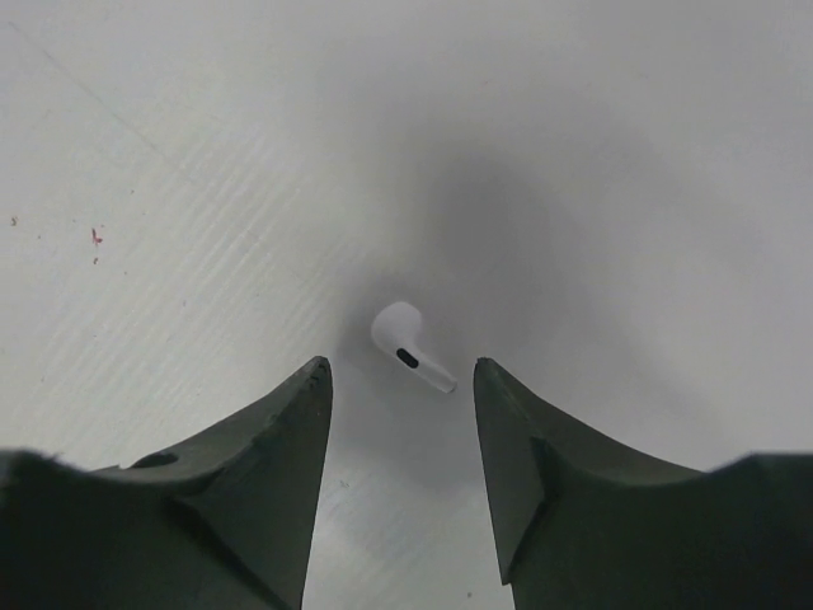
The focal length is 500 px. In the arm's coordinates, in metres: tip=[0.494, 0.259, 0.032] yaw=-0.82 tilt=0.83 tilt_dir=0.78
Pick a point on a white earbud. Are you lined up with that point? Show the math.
White earbud: pixel (396, 327)
Where the gripper would land if it went straight down: (405, 362)
Offset right in the image ≈ -0.002 m
Offset up in the image ≈ 0.011 m
Image right, in the arm's axes = (cos(yaw), sin(yaw)) = (cos(-0.82), sin(-0.82)) = (0.682, -0.731)
Image up, in the arm's axes = (-sin(yaw), cos(yaw)) = (0.731, 0.682)
Move = offset right × image right + offset up × image up = -0.002 × (0.682, -0.731) + 0.011 × (0.731, 0.682) = (0.007, 0.009) m
New position = tip + move = (0.494, 0.259) + (0.007, 0.009) = (0.501, 0.268) m
Length of the move = √(0.007² + 0.009²) = 0.011 m
Lined up (within 0.02 m)? 0.011 < 0.02, so yes
